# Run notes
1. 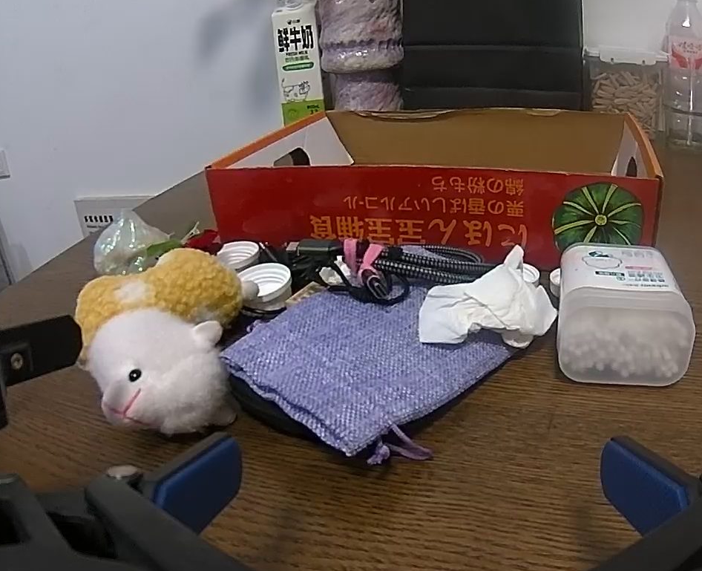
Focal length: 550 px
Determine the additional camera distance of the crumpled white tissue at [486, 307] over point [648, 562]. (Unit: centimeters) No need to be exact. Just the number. 20
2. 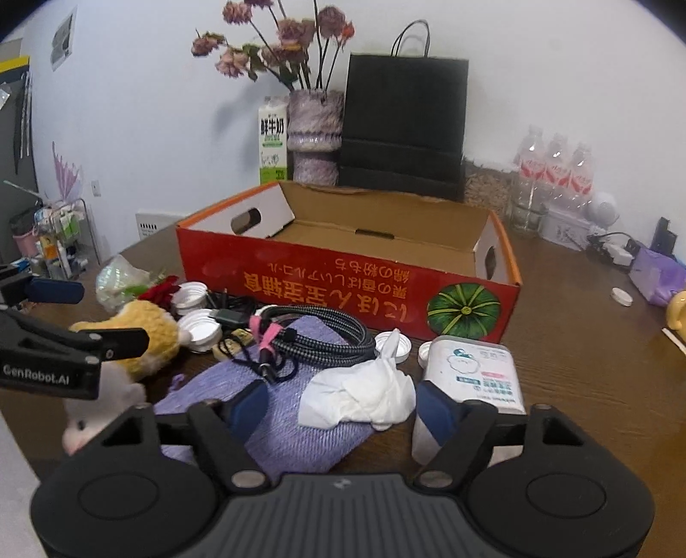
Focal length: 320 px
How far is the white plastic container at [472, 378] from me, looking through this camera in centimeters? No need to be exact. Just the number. 18
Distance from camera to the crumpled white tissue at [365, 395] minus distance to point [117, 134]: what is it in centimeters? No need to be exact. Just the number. -78
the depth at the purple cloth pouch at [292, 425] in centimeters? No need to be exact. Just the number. 17
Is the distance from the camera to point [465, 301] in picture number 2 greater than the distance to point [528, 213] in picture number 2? no
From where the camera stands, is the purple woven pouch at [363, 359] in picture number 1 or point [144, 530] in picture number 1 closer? point [144, 530] in picture number 1
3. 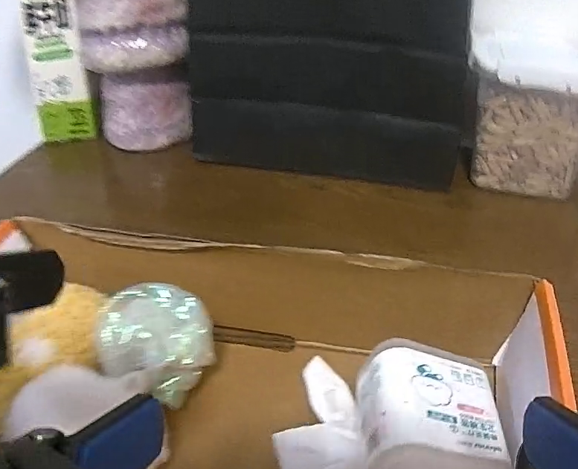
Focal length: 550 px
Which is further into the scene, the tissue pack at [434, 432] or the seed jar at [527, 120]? seed jar
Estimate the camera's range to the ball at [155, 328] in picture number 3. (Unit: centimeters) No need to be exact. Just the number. 27
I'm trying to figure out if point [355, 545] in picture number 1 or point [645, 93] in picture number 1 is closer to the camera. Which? point [355, 545] in picture number 1
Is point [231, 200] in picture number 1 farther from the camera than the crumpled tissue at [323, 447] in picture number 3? yes
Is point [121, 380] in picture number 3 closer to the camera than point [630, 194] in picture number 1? yes
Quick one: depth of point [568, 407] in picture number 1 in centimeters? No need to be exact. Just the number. 24
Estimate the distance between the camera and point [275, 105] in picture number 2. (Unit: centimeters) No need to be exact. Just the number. 64
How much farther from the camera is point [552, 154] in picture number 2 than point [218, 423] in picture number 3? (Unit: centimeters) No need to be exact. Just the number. 24
